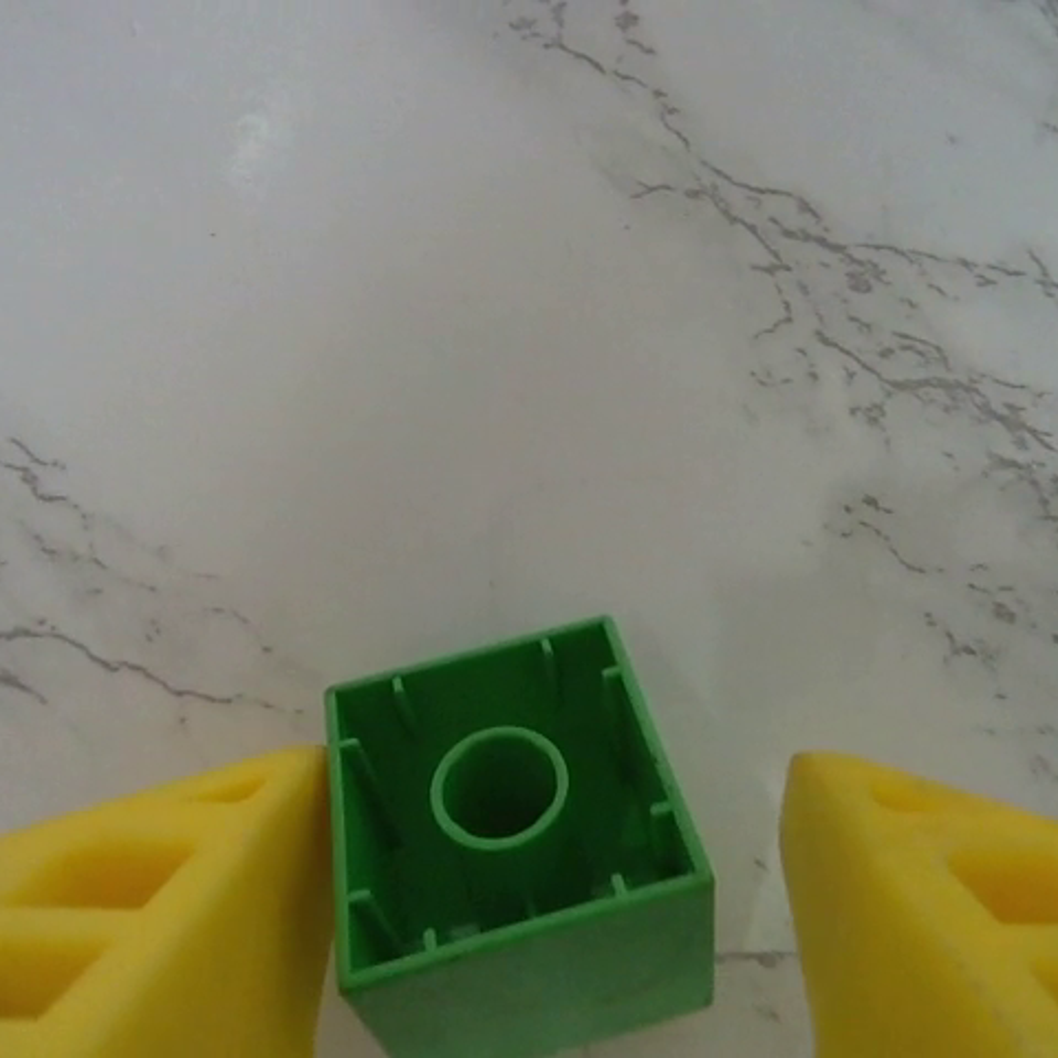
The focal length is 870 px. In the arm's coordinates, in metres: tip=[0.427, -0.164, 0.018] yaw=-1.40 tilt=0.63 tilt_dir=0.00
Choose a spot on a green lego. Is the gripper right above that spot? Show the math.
Green lego: pixel (512, 847)
Where the gripper would land: (565, 794)
Offset right in the picture ≈ -0.006 m
Offset up in the picture ≈ -0.001 m
Picture right, in the arm's axes = (cos(yaw), sin(yaw)) = (cos(-1.40), sin(-1.40)) = (0.170, -0.985)
Picture up, in the arm's axes = (-sin(yaw), cos(yaw)) = (0.985, 0.170)
Move = offset right × picture right + offset up × picture up = -0.006 × (0.170, -0.985) + (-0.001) × (0.985, 0.170) = (-0.002, 0.006) m
Goal = tip + move = (0.427, -0.164) + (-0.002, 0.006) = (0.425, -0.158) m
Length of the move = √((-0.002)² + 0.006²) = 0.006 m
Lined up (within 0.02 m)? 0.006 < 0.02, so yes
